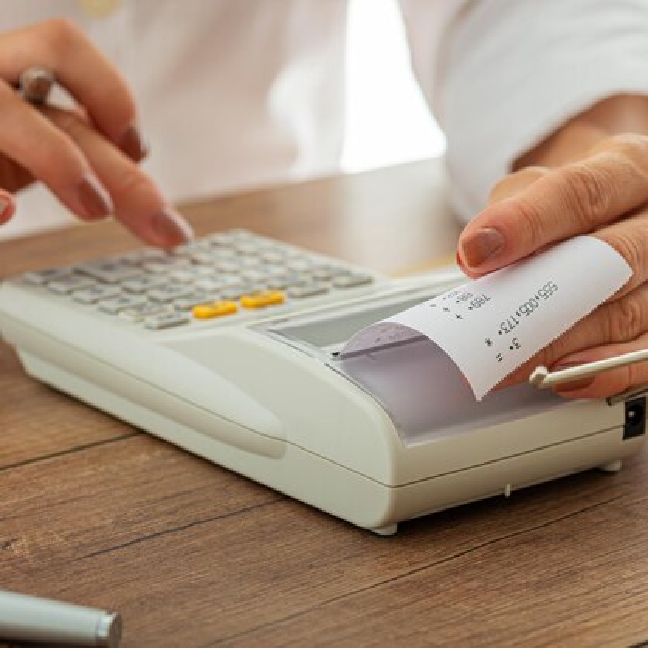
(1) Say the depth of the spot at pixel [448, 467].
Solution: 0.677 m
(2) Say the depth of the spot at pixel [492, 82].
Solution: 1.015 m
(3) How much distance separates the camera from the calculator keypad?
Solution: 0.805 m
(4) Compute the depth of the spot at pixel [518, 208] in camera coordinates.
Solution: 0.712 m
